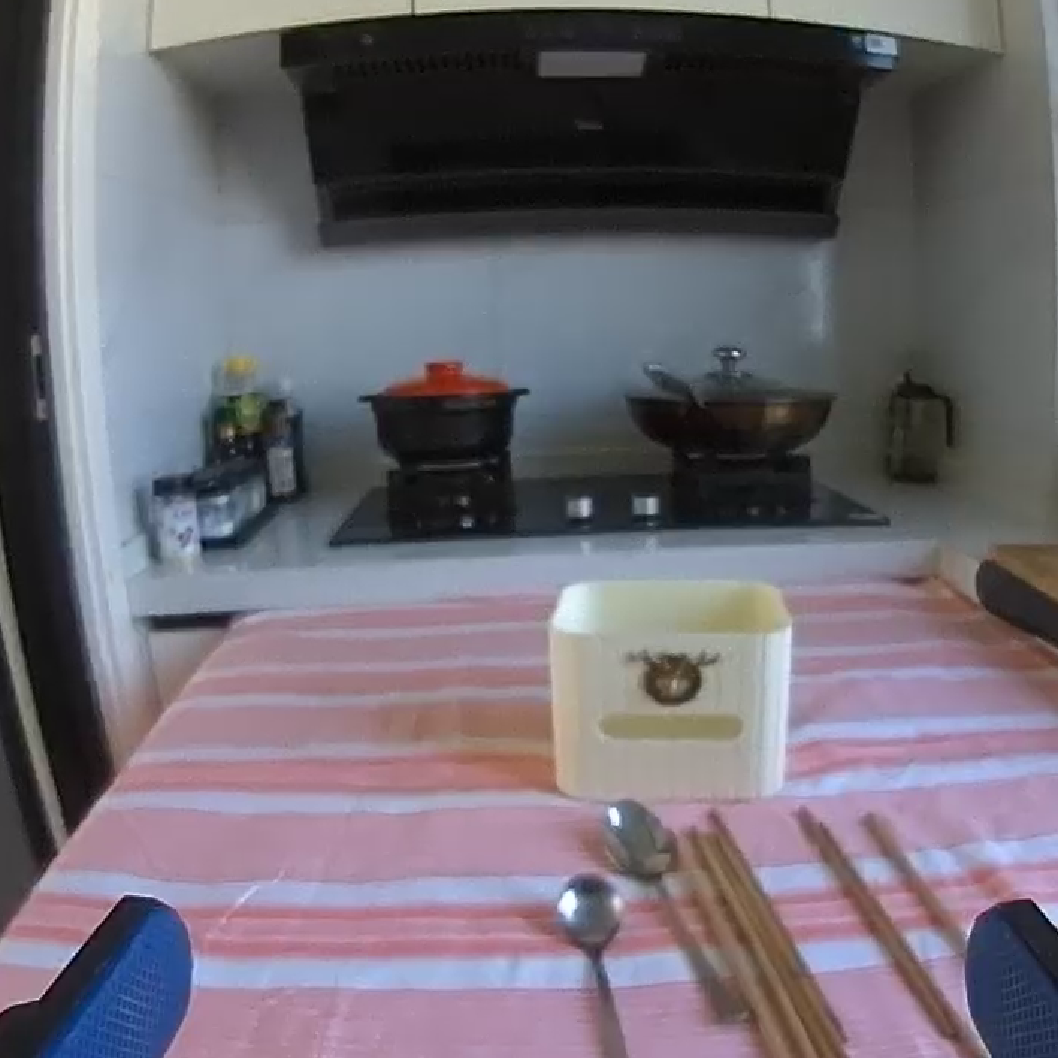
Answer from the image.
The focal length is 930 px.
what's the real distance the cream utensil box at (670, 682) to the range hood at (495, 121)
108.0 centimetres
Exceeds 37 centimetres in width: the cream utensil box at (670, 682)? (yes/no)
no
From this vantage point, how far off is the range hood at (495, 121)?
126.8 centimetres
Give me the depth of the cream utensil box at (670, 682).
60.4 centimetres
